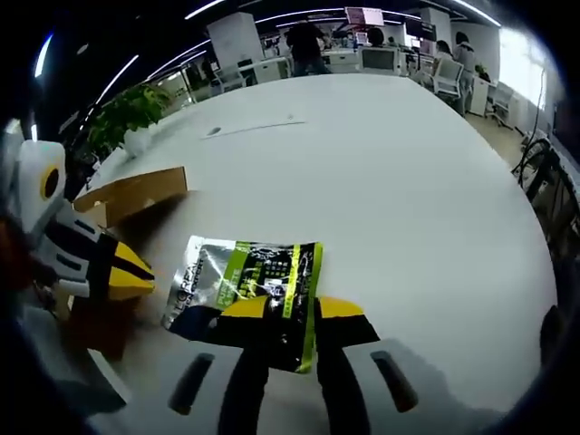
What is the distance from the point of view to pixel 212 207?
0.254 meters

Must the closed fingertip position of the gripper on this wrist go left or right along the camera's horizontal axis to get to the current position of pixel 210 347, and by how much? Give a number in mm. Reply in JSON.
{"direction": "left", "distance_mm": 43}

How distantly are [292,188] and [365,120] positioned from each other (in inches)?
9.46

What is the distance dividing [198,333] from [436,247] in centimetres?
24.9

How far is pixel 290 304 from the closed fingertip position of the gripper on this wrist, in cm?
3.3

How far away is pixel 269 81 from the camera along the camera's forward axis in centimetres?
250.3

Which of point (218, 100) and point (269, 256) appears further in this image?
point (218, 100)

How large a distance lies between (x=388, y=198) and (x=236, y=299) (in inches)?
7.72

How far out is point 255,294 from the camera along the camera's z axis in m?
0.162

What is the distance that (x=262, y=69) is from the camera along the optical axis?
7.719 ft

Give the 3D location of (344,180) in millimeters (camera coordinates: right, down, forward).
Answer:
(69, -43, 234)

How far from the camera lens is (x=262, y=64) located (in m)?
2.297

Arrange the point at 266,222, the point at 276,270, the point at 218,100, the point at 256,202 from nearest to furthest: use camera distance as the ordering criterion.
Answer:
the point at 276,270
the point at 266,222
the point at 256,202
the point at 218,100

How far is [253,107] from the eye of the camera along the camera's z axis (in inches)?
20.86

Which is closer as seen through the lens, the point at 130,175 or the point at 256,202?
the point at 256,202

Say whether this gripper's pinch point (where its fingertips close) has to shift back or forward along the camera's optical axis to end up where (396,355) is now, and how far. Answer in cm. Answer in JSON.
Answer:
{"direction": "back", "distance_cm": 8.4}

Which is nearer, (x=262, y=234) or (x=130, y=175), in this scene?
(x=262, y=234)

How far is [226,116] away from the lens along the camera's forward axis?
531mm

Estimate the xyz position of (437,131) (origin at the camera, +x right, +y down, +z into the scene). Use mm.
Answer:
(300, -169, 278)

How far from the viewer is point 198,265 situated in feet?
0.640

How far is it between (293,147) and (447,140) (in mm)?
304

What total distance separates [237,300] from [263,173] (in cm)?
18.4

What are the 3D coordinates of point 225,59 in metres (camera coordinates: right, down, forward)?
(-1.816, -4.304, 3.767)

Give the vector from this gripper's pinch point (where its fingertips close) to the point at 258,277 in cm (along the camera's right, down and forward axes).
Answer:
(-4.2, 0.5, 4.5)

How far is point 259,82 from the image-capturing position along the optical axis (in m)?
2.540

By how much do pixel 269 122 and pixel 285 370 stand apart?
0.447 meters

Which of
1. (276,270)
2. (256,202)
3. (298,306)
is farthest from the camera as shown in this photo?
(256,202)
